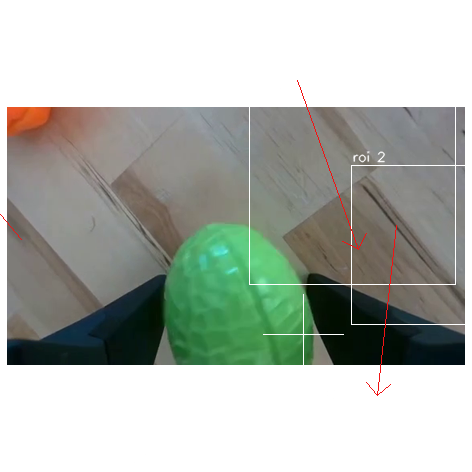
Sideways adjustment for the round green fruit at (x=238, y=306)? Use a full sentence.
The side offset from the fingertips to the round green fruit at (x=238, y=306) works out to 4 mm to the left.
